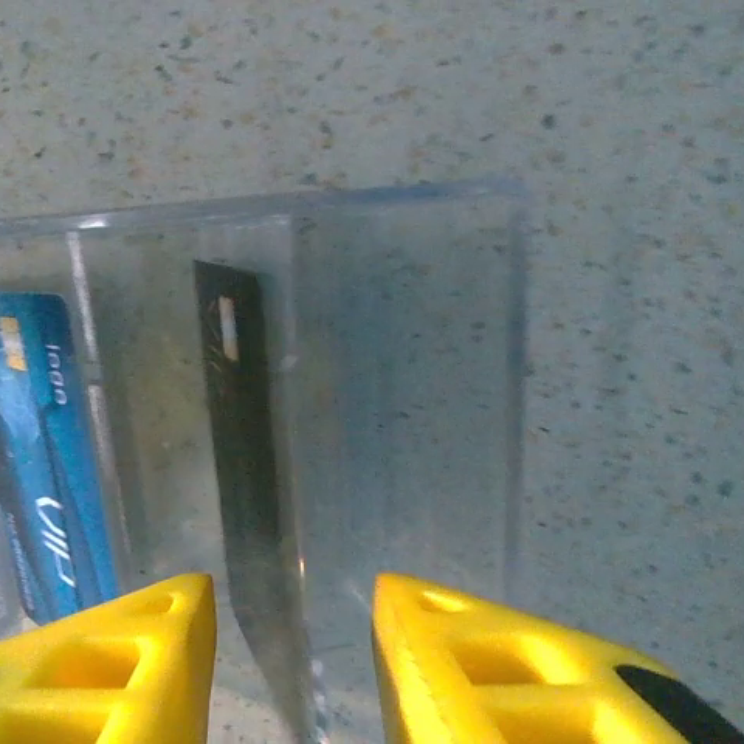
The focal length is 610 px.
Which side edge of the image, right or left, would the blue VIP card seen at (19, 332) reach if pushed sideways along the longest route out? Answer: right
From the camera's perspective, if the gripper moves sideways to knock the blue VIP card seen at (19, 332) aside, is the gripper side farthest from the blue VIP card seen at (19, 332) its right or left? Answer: right
